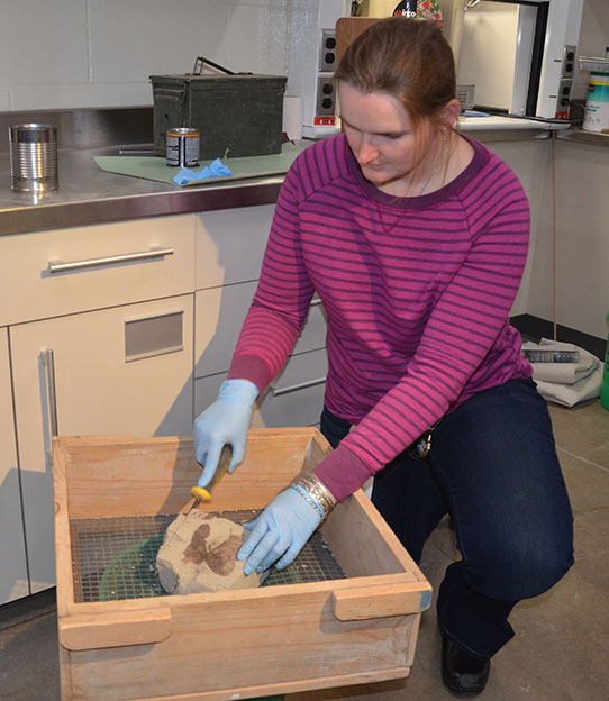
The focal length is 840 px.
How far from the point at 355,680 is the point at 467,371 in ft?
1.54

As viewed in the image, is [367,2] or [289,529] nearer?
[289,529]

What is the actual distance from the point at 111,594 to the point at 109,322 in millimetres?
624

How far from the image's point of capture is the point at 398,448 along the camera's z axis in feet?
3.99

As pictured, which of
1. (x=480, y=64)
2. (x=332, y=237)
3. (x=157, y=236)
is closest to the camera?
(x=332, y=237)

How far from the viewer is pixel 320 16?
2.27 m

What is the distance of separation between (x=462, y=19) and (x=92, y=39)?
119 centimetres

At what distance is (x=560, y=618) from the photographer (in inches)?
69.8

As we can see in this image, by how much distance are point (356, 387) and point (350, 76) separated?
1.82 ft

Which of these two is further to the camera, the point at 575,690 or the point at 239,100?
the point at 239,100

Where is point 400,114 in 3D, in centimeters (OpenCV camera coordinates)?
(13, -31, 112)

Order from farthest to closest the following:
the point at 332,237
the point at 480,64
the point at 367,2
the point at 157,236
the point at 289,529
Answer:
the point at 480,64
the point at 367,2
the point at 157,236
the point at 332,237
the point at 289,529

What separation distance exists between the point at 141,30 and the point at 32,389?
42.3 inches

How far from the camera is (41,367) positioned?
1525mm

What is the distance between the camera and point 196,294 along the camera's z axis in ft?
5.63

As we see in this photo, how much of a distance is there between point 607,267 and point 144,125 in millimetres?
1701

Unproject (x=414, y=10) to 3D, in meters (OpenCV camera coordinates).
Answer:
(0.31, -0.97, 2.39)

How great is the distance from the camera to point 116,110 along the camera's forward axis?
6.93 feet

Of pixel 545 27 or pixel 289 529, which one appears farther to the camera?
pixel 545 27

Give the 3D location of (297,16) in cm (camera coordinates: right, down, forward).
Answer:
(-2, -94, 237)

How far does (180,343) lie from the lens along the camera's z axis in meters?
1.72

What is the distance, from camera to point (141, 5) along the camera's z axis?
2111mm

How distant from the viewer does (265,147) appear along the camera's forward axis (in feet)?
6.86
